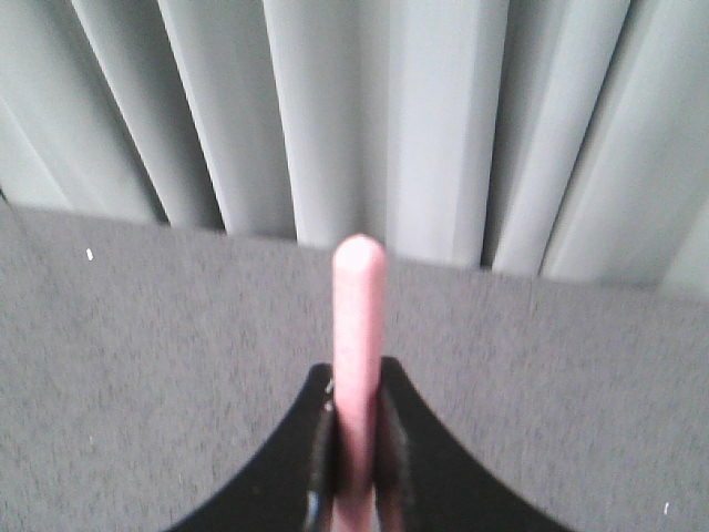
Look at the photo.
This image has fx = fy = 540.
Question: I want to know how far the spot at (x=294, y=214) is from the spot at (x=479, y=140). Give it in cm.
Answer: Roughly 23.2 cm.

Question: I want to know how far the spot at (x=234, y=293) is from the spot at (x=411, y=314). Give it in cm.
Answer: Roughly 16.7 cm.

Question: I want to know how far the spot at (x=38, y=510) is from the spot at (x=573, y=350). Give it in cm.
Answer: Roughly 41.0 cm.

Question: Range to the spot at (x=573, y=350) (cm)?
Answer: 44.1 cm or so.

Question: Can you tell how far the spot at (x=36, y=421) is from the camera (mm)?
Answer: Estimated at 427 mm.

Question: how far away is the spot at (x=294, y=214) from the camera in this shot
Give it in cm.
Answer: Estimated at 58.8 cm.

